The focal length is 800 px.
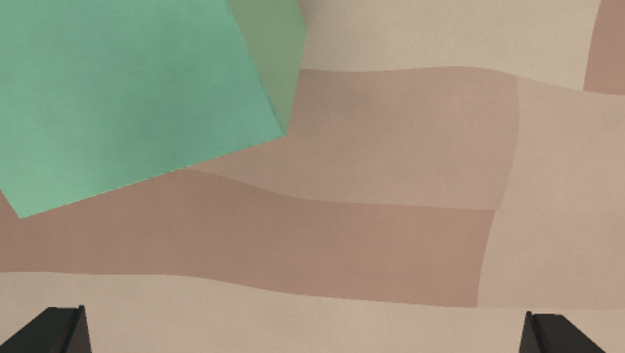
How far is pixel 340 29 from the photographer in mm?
157

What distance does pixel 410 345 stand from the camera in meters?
0.197

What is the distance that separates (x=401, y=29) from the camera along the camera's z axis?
6.14 inches

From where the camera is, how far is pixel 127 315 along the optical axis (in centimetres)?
19.8

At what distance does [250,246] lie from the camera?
185 millimetres

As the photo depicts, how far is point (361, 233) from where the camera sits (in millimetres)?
181

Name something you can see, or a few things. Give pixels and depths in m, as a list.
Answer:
- block (98, 14): 0.110 m

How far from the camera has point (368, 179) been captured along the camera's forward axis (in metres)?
0.174

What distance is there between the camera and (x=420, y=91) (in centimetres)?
16.2
